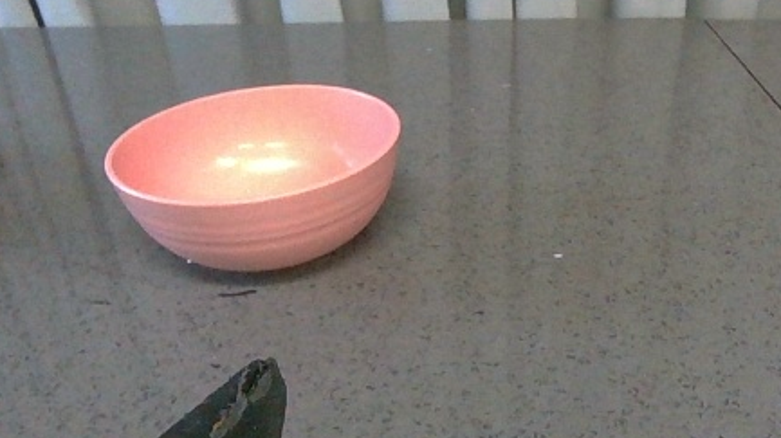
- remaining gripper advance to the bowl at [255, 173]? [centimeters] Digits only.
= 27.8
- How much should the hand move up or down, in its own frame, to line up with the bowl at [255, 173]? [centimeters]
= 11.1 down
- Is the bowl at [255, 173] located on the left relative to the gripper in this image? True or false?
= true
